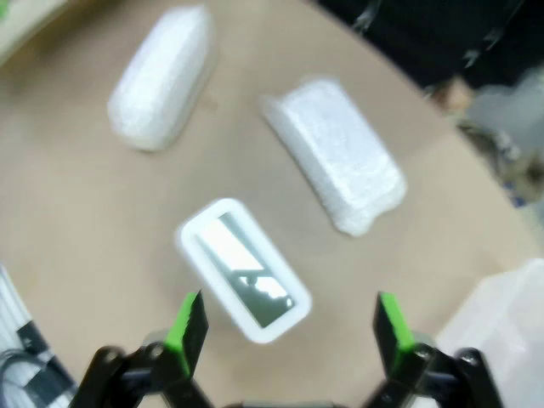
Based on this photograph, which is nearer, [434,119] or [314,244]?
[314,244]

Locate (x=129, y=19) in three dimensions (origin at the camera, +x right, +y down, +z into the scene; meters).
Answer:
(-0.221, -0.297, 0.379)

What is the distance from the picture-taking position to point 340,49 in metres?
0.392

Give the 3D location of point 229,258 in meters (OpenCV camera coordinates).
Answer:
(-0.039, 0.044, 0.279)

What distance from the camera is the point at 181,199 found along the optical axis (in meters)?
0.333

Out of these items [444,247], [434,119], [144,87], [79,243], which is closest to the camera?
[144,87]

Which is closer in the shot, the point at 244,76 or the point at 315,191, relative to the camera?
the point at 315,191

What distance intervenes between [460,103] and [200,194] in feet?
1.725

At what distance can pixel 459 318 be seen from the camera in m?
0.315

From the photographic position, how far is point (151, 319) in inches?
12.02

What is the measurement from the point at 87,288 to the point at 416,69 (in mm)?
587

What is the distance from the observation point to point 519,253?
0.355 metres

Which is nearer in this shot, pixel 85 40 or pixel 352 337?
pixel 352 337

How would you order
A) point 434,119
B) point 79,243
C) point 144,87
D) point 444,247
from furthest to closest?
point 434,119 → point 444,247 → point 79,243 → point 144,87

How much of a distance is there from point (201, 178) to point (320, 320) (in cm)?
20.5

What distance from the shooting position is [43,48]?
1.188ft

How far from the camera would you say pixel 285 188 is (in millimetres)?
344

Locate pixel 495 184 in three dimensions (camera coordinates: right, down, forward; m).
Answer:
(0.332, -0.039, 0.373)

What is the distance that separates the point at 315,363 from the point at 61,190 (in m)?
0.365

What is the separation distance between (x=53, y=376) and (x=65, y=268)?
26.5cm

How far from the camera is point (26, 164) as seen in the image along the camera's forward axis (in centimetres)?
32.4

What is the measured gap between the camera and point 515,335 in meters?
0.327

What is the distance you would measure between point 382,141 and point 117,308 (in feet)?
1.222
